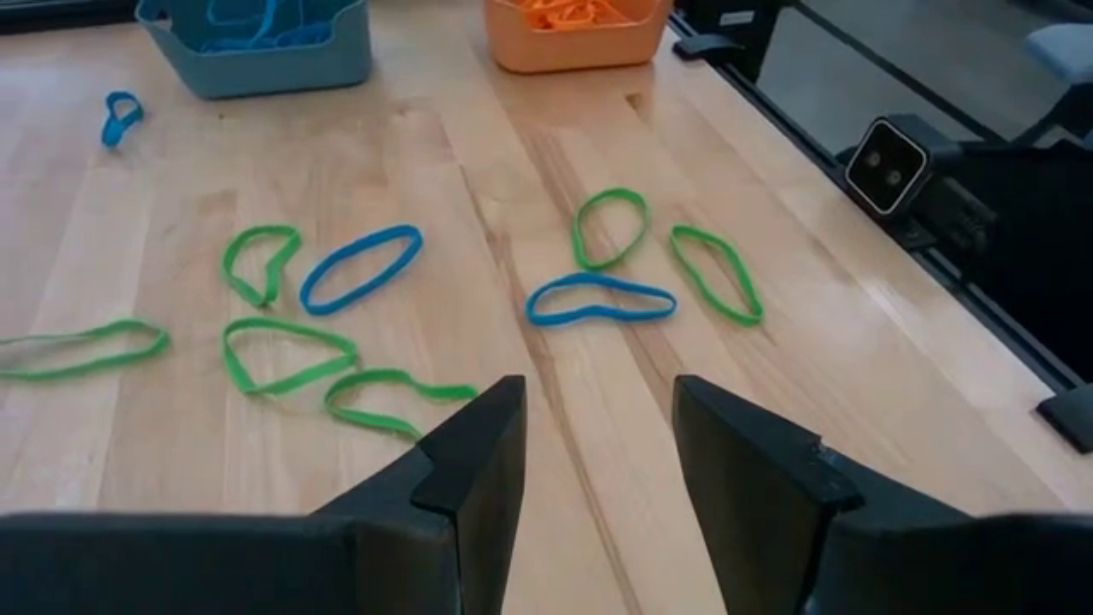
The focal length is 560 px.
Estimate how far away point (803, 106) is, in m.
1.964
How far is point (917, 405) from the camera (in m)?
0.253
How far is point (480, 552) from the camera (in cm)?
6.8
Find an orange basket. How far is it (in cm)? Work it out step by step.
Position in the image: (533, 50)
Opposite edges: (489, 36), (660, 36)
Span in the image = 660 - 489 = 171 px
Real span: about 13.5 cm
Depth = focal length * real span / span in the image = 560 * 13.5 / 171 = 44.2 cm
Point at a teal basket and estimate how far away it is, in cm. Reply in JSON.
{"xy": [328, 62], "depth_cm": 40.5}
